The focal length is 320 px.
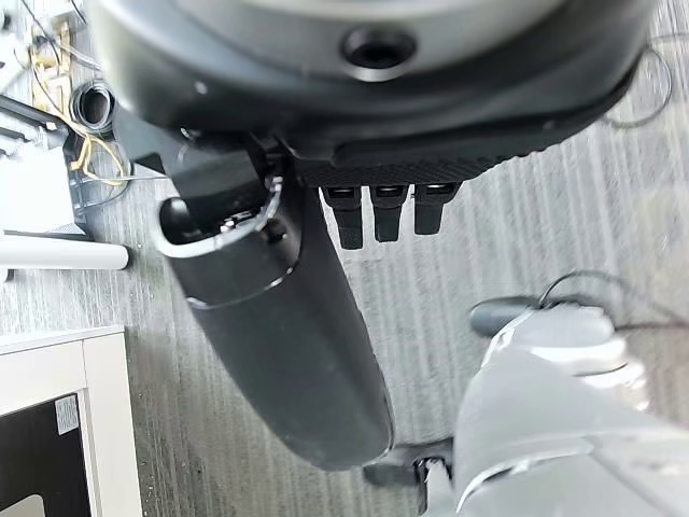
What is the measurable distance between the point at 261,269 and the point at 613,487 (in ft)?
0.73

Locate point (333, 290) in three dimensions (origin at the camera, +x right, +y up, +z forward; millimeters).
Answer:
(-2, -5, 75)

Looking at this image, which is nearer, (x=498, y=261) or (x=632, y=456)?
(x=632, y=456)

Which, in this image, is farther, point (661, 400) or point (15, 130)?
point (15, 130)

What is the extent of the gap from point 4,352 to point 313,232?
0.78 m

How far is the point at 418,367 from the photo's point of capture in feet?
2.11

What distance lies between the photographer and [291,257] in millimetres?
63

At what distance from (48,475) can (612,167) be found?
115.8 centimetres

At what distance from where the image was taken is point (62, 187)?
815 millimetres

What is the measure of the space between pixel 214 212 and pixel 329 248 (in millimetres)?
27

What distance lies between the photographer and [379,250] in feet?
2.15

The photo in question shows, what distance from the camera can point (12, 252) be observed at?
1.878ft

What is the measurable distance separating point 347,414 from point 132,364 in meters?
0.93

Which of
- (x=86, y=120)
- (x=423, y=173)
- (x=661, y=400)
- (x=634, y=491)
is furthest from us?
(x=86, y=120)

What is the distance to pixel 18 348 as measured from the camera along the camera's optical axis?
1.917ft

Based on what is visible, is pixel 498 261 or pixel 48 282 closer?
pixel 498 261

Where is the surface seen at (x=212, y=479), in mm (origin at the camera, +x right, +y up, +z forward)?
(-309, -498, 763)

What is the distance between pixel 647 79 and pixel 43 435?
1.25 meters

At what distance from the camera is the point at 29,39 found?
84.1 cm

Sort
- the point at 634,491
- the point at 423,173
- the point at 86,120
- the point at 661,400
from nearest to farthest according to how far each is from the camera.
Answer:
the point at 423,173 → the point at 634,491 → the point at 661,400 → the point at 86,120

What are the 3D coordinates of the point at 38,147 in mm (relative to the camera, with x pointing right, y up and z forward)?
(-794, 317, 832)

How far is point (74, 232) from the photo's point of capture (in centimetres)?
80.0

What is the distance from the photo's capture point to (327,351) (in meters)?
0.08
